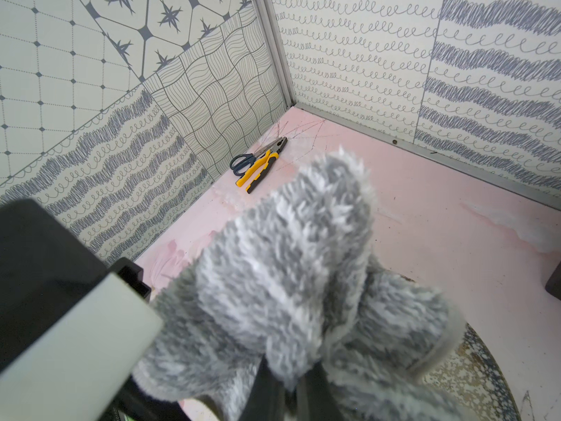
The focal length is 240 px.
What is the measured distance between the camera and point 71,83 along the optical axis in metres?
0.402

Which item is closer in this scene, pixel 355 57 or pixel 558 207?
pixel 558 207

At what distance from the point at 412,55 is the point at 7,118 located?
66.8 centimetres

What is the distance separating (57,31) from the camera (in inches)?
14.39

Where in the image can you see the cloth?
(292, 262)

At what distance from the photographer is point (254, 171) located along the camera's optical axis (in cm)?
59.9

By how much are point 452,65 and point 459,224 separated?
0.248 meters

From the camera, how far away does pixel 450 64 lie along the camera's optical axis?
375 mm

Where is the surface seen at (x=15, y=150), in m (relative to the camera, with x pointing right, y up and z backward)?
(-0.431, 0.091, -0.393)

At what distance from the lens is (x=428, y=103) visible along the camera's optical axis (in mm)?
446

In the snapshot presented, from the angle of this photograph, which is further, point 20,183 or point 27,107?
point 20,183

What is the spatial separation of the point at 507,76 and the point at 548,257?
0.261 m

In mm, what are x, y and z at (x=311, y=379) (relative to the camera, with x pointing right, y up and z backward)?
(9, -44, -66)

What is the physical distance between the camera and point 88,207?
505 millimetres

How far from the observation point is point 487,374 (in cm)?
23.6

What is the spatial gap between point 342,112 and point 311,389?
2.185 ft

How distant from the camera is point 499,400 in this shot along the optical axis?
0.747ft

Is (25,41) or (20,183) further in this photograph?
(20,183)
